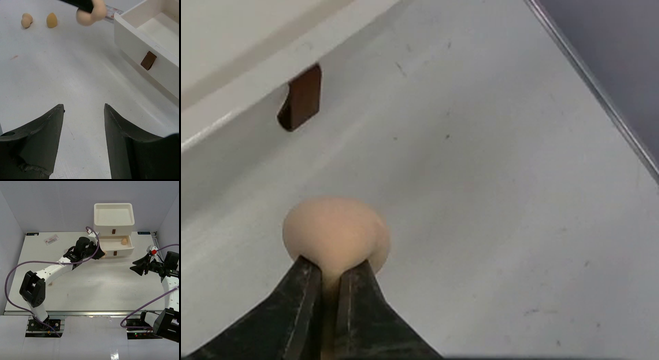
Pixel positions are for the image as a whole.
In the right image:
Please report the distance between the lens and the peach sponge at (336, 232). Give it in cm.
13.3 centimeters

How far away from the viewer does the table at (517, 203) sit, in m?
0.483 meters

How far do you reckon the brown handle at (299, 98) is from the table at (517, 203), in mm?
268 millimeters

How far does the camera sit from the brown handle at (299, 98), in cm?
26.6 centimeters

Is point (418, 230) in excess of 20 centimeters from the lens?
Yes

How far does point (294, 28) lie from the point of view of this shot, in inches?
12.7 inches

